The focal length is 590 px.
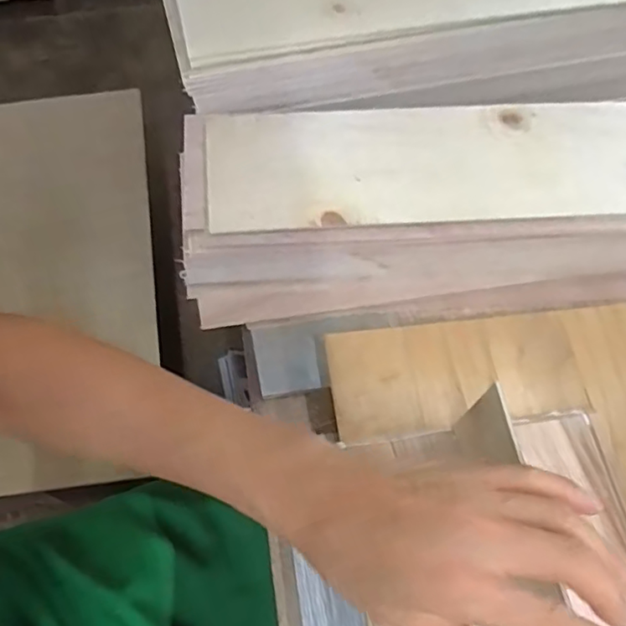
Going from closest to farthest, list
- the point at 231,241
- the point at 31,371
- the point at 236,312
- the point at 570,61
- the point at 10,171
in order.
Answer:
the point at 31,371 → the point at 231,241 → the point at 236,312 → the point at 570,61 → the point at 10,171

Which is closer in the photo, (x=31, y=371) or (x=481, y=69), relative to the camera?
(x=31, y=371)

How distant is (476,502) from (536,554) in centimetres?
3.1

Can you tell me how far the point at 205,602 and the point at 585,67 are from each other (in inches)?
21.74

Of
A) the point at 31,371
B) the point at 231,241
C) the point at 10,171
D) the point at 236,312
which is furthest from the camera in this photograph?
the point at 10,171

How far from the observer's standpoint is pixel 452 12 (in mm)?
413

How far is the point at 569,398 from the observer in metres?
0.445

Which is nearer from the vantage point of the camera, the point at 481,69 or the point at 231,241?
the point at 231,241

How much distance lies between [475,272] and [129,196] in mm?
590

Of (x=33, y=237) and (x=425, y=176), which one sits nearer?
(x=425, y=176)

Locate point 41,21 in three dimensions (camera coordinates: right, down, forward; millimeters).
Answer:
(-756, -795, 1664)

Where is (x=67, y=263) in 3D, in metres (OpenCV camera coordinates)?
(-0.365, -0.070, 0.855)

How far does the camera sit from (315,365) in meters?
0.453

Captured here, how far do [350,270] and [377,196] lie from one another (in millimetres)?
61

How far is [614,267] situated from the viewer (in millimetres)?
474

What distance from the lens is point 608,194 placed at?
1.314ft

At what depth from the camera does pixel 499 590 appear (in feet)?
0.741

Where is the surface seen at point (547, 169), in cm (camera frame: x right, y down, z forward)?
(15.1, -9.1, 40.6)

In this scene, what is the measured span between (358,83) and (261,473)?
0.945 ft

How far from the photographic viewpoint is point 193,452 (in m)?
0.273

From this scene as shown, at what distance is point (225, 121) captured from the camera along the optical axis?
41.1 cm

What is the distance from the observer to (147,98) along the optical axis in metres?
1.733

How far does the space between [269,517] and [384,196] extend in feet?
0.709
